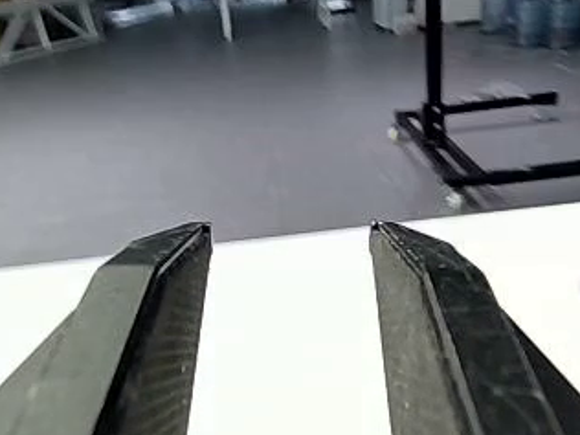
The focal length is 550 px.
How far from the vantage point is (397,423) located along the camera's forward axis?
8.4cm

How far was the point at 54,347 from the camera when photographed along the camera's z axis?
0.065 metres

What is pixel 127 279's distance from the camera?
73 millimetres

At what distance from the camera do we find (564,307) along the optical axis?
31.7cm

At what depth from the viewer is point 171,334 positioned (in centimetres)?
7.5

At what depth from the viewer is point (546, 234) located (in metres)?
0.383

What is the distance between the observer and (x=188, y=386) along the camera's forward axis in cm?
8.3
